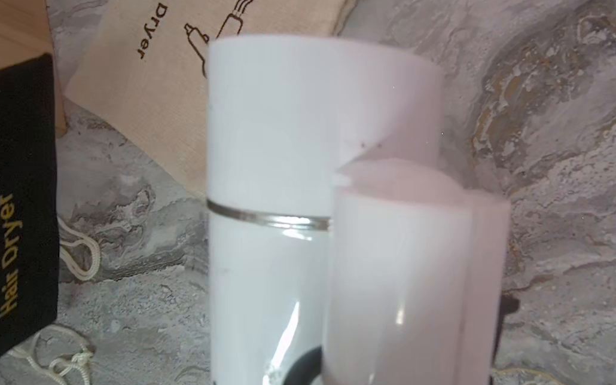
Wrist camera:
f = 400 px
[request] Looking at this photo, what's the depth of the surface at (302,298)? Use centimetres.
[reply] 9.4 centimetres
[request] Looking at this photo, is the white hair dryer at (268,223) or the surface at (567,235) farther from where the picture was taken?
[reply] The surface at (567,235)
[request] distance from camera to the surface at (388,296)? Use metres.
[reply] 0.066 metres
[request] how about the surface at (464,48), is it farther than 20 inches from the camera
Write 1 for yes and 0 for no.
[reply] 0
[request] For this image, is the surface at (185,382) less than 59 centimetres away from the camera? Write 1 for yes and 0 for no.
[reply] 1
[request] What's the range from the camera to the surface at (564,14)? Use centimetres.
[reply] 21.4 centimetres
